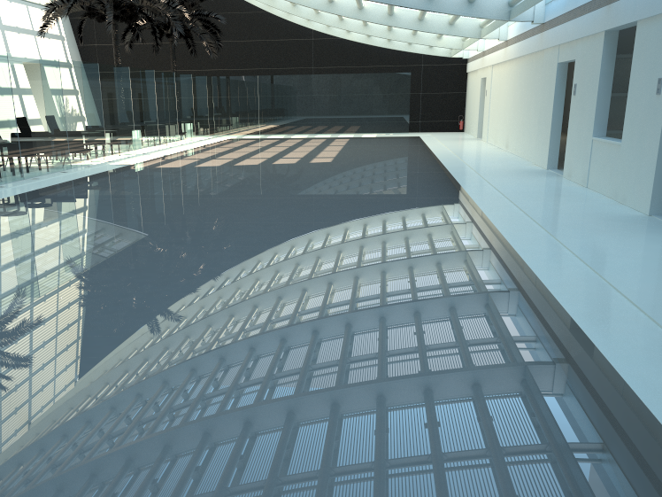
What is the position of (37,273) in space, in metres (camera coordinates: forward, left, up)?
(8.05, 3.08, -0.25)

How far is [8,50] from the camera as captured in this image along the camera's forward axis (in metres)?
31.9

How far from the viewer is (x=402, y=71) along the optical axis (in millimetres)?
38772

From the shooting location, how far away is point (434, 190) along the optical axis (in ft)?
49.7

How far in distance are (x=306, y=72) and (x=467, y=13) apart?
19.6 meters

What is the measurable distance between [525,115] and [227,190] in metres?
10.1

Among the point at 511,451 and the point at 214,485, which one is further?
the point at 511,451

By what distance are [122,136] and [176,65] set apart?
15.5 metres

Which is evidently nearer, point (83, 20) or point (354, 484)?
point (354, 484)

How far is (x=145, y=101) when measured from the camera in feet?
89.9

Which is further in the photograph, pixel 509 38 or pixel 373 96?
pixel 373 96

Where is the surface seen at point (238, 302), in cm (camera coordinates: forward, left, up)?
(679, 81, -47)

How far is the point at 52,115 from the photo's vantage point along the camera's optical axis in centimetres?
1960

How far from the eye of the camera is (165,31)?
35.9 m

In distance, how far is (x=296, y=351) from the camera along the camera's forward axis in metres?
5.41

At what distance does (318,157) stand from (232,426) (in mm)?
20569

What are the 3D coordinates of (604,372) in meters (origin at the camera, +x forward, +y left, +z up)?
(4.98, -1.75, -0.79)

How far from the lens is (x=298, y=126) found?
3821 cm

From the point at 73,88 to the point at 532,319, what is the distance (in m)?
17.7

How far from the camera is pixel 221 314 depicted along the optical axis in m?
6.39

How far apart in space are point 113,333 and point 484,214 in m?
7.38

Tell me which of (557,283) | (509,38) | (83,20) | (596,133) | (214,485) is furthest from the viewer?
(83,20)

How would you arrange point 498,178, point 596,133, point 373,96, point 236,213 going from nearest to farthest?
1. point 236,213
2. point 596,133
3. point 498,178
4. point 373,96
